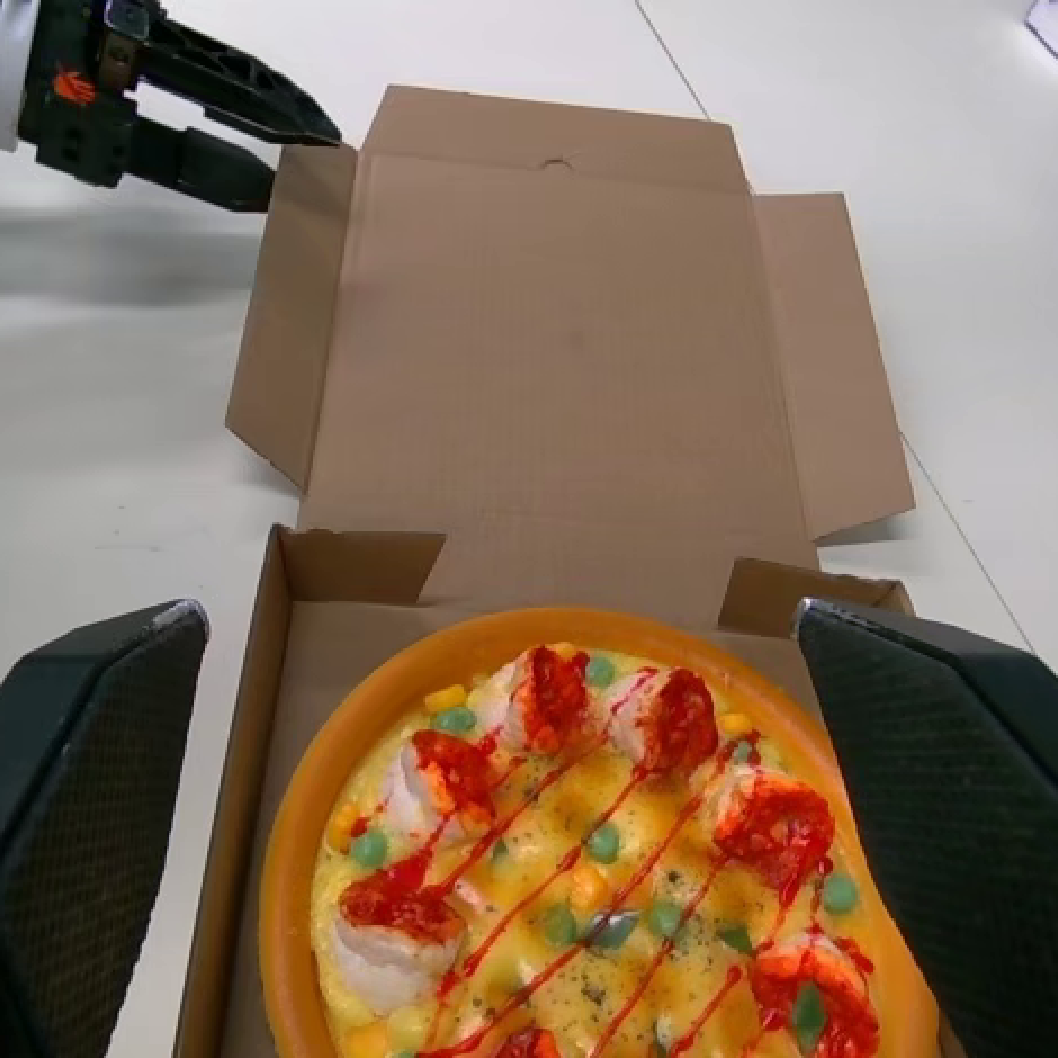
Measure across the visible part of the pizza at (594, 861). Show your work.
Actual size ≈ 14.4 cm
Opposite edges: (318, 861), (847, 861)
Apparent size = 847 - 318 = 529 px
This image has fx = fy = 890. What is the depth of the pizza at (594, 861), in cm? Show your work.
Depth = focal length * actual size / apparent size = 890 * 14.4 / 529 = 24.2 cm
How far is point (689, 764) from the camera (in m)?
0.250
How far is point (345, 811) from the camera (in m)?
0.241
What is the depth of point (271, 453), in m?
0.322
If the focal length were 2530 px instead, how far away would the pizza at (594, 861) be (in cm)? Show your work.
Depth = focal length * actual size / apparent size = 2530 * 14.4 / 529 = 68.9 cm
